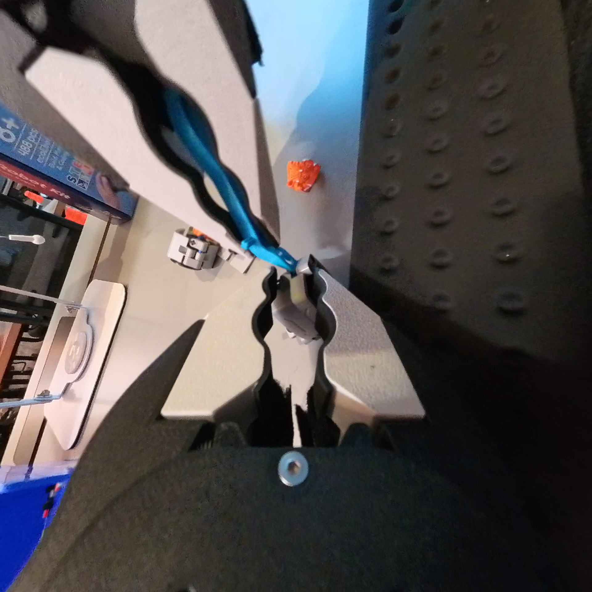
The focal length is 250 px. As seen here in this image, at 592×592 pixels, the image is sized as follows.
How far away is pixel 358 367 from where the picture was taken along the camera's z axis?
75 millimetres

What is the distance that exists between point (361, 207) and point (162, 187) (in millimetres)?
107

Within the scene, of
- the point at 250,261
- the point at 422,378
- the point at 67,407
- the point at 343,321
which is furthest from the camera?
the point at 67,407

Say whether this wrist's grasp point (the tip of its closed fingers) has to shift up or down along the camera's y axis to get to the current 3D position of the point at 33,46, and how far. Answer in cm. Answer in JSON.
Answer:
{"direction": "up", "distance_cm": 6.4}

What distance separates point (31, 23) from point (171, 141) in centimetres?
4.8

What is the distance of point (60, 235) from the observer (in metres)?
1.23

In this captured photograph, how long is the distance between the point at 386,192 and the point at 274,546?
15.2 centimetres

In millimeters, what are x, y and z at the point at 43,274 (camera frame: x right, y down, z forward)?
(-1192, -101, 1174)

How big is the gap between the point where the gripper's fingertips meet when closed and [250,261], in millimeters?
80

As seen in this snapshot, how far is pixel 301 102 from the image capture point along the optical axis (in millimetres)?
241

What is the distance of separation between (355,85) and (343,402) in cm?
24.8

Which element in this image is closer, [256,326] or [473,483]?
[473,483]

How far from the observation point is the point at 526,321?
0.09m

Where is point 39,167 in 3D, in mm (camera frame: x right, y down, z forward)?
(-332, -166, 322)

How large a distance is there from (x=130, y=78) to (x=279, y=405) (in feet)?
0.58

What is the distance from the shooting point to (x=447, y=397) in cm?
6.7

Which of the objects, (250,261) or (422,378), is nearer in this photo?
(422,378)

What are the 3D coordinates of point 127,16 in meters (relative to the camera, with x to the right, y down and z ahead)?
(-0.061, -0.100, 0.089)

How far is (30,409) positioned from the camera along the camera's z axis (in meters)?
0.45

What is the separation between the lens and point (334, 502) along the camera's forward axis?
0.147 ft

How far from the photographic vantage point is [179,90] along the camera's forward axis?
0.300 feet

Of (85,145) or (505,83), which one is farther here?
(505,83)

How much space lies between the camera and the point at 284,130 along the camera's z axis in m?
0.24

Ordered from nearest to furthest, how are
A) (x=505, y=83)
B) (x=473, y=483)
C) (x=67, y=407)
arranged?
(x=473, y=483) → (x=505, y=83) → (x=67, y=407)

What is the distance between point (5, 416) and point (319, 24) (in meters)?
2.34

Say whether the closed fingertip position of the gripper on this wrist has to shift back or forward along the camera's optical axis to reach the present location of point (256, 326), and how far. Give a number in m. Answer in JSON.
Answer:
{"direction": "back", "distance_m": 0.061}

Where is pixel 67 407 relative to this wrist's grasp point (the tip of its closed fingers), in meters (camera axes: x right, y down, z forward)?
(-0.324, 0.173, 0.200)
